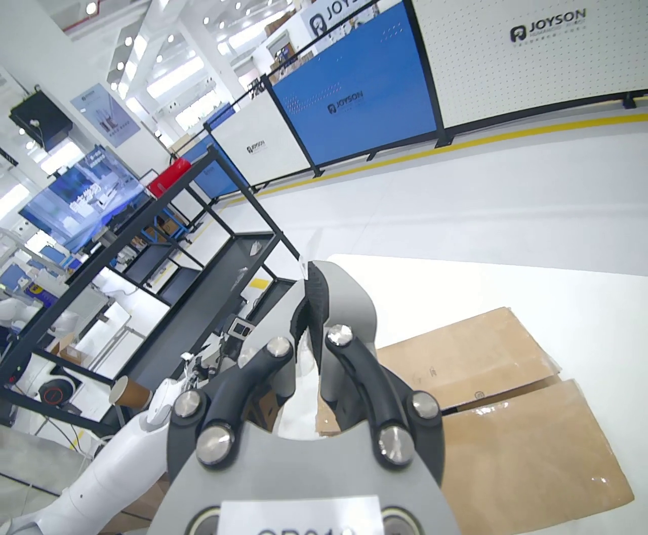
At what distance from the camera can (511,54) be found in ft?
4.525

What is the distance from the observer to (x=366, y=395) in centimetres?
6.9

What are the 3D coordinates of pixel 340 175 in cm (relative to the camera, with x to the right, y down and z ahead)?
(25.6, -96.5, 248.9)

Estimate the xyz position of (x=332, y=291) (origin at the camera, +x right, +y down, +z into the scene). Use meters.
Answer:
(0.006, 0.009, 0.095)

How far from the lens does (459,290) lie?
1.838ft

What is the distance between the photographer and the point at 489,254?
3.771ft

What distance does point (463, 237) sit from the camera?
1288mm

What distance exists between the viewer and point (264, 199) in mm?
3139

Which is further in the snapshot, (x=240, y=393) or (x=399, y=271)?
(x=399, y=271)

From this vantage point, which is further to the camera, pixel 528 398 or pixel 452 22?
pixel 452 22

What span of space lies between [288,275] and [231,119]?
2.227 m

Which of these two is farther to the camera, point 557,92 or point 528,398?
point 557,92

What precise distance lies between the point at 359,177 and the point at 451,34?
118.9cm

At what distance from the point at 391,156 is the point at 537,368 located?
92.21 inches

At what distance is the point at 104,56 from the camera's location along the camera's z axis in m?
3.199

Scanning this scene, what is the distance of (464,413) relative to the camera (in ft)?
0.936

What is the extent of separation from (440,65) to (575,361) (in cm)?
206.5
